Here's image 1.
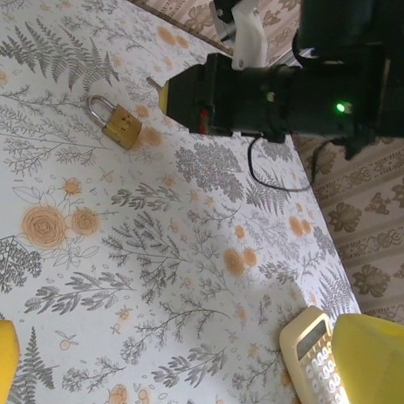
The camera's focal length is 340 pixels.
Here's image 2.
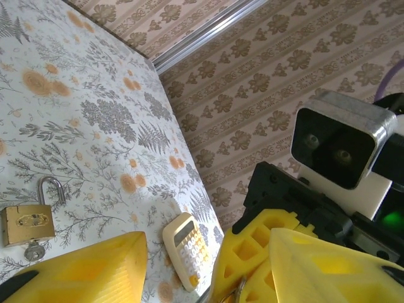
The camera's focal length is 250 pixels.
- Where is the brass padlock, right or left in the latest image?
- left
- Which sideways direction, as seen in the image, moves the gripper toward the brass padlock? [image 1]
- left
